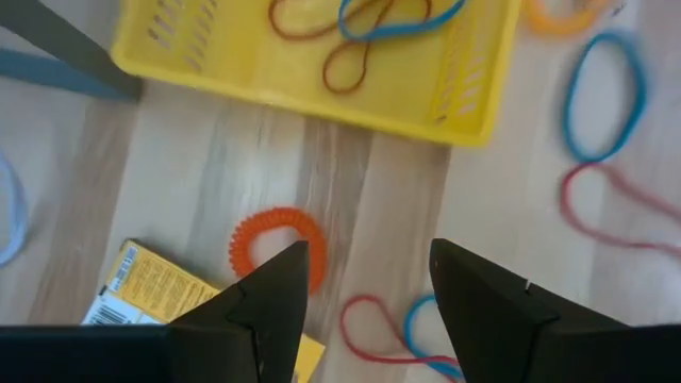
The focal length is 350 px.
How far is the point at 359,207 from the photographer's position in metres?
0.188

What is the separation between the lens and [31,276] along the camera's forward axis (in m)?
0.187

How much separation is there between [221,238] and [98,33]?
13.7cm

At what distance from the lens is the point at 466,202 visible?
0.617ft

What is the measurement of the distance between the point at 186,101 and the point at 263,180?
0.062 meters

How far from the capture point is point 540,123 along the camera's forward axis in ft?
0.624

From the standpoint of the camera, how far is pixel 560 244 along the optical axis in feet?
0.612

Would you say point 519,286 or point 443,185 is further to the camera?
point 443,185

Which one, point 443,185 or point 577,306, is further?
point 443,185

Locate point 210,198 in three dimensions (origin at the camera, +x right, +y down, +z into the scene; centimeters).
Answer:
(-7.3, 0.2, 18.8)

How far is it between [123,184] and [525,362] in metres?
0.203

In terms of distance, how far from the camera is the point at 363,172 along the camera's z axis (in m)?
0.189

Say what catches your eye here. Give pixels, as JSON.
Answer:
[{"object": "orange ring", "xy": [276, 239]}]

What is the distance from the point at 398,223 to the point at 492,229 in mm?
51

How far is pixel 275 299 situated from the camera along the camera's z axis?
0.068 m

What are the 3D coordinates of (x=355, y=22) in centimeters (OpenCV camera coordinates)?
(0.7, -9.5, 19.0)

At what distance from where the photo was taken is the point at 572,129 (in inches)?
7.46
